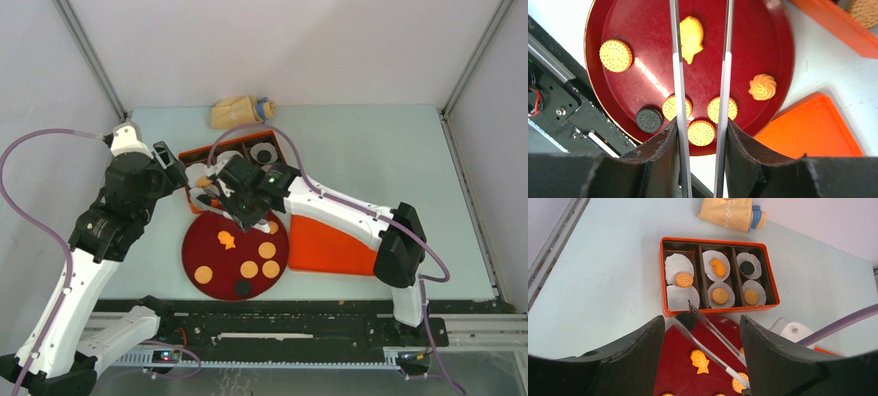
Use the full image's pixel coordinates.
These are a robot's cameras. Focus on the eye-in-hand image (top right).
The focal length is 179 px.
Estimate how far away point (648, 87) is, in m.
0.291
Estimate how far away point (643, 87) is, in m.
0.292
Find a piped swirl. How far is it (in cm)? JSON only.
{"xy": [763, 86], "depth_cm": 26.6}
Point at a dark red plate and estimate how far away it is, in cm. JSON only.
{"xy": [639, 33], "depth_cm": 26.3}
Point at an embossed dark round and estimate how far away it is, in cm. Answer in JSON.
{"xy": [648, 119], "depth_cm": 29.7}
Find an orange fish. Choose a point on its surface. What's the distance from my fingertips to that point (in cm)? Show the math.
Where the fingertips would meet: at (702, 119), depth ≈ 14.9 cm
Orange fish: at (691, 39), depth ≈ 24.8 cm
Ahead = object depth - fingertip depth = 24.8 - 14.9 = 9.9 cm
Right of the fingertips ≈ -1.7 cm
Down from the fingertips ≈ -10.0 cm
Straight-line distance = √(ahead² + right² + down²) = √(9.9² + (-1.7)² + (-10.0)²) = 14.2 cm
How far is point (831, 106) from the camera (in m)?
0.283
